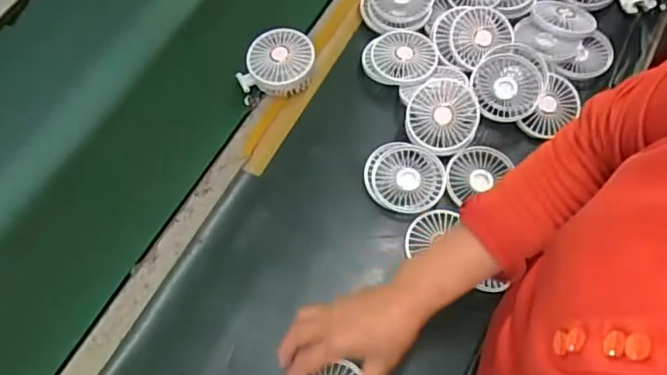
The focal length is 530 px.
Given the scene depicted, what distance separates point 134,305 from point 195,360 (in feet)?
0.32

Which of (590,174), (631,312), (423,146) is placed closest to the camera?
(631,312)

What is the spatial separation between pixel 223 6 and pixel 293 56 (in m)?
0.26

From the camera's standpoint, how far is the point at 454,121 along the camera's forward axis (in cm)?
64.6

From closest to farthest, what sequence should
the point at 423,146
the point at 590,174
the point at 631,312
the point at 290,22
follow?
the point at 631,312 < the point at 590,174 < the point at 423,146 < the point at 290,22

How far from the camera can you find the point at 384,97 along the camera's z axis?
69.6 cm

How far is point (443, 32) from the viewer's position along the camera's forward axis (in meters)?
0.71

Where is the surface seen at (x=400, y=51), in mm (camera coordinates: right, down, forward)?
(87, -176, 684)

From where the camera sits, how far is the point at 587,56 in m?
0.70

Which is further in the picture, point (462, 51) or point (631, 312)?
point (462, 51)

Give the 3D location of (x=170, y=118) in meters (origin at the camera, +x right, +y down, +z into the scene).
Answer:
(-0.300, -0.127, 0.969)

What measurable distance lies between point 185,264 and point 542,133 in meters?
0.47

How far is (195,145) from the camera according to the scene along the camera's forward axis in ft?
3.28

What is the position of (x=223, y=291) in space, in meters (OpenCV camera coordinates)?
(-0.127, 0.120, 0.607)

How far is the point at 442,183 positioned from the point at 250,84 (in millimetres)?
277

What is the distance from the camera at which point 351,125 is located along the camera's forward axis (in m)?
0.69

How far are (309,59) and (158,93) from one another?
1.265ft

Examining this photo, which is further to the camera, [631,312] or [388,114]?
[388,114]

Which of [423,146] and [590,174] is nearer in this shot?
[590,174]

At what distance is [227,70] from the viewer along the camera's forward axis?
3.087 feet

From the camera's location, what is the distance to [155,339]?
58.6 cm

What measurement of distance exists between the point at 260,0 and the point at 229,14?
0.188 ft

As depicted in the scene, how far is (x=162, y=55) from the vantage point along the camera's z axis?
0.91m
